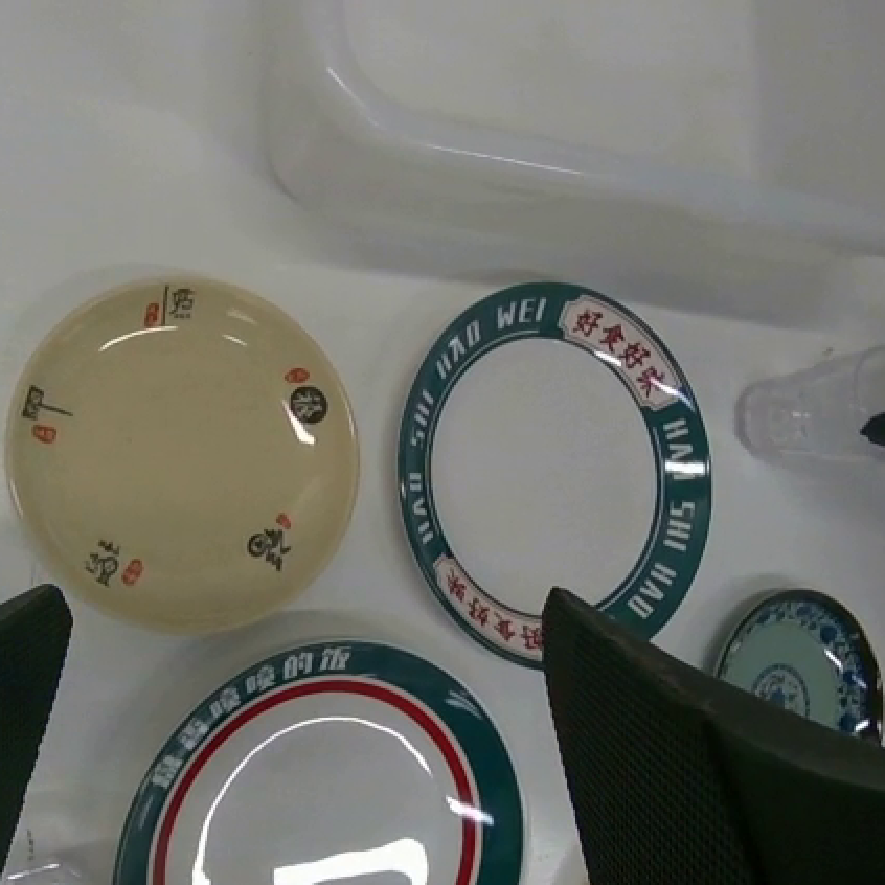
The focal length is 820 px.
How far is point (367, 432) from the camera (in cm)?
39.9
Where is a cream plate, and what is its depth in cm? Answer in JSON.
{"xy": [180, 434], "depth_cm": 36.0}
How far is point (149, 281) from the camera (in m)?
0.348
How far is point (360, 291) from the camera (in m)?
0.402
